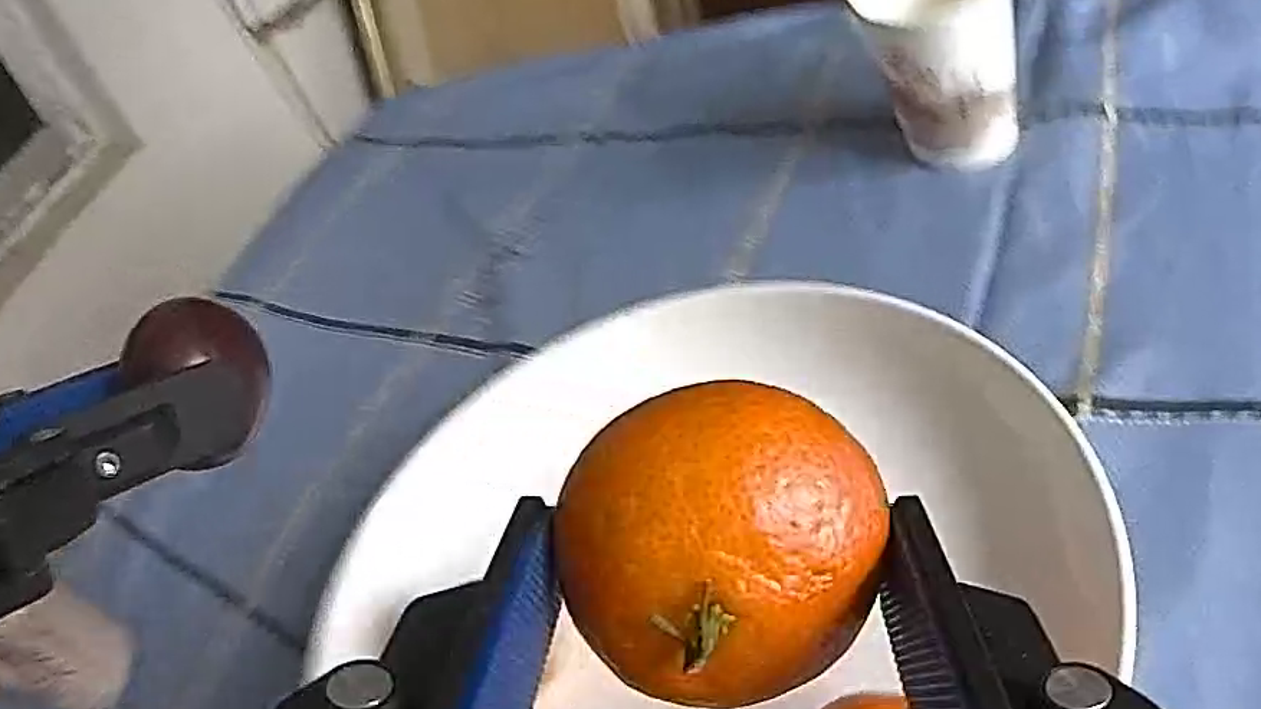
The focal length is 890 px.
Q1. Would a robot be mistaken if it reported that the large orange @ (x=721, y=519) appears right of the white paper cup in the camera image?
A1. Yes

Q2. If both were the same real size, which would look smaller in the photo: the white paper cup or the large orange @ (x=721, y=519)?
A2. The white paper cup

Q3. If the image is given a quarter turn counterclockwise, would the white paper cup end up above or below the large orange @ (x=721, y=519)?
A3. Above

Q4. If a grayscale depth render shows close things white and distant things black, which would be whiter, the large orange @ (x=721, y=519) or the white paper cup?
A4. The large orange

